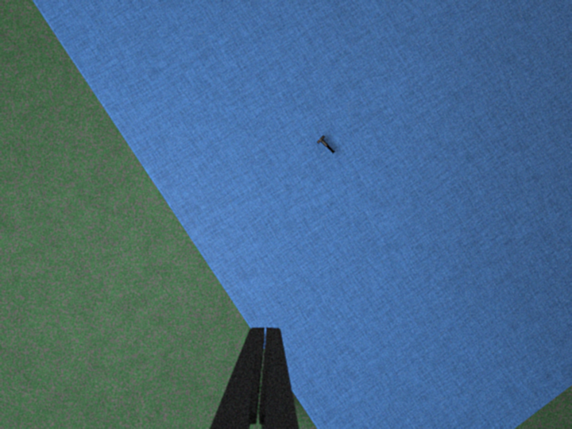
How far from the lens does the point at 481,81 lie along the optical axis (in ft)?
1.195

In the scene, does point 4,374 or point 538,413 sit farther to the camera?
point 538,413

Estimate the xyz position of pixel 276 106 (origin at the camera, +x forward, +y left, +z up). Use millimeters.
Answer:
(348, 9, 111)

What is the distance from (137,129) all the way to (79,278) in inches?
40.84

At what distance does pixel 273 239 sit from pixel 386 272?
122 millimetres

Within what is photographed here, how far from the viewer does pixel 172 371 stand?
3.842 ft

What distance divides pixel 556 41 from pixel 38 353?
151.9 cm

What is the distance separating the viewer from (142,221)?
3.866 ft

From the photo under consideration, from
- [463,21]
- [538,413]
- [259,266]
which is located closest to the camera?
[259,266]

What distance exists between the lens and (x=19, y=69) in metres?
1.165

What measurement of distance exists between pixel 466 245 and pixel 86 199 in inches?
47.19

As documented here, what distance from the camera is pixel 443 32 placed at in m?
0.363

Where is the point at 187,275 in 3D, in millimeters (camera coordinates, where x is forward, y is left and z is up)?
(1184, 343, -212)

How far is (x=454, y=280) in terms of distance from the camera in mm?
356

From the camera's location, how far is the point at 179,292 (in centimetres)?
118.0

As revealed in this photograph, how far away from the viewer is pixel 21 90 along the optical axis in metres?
1.163

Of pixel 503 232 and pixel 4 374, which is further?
pixel 4 374
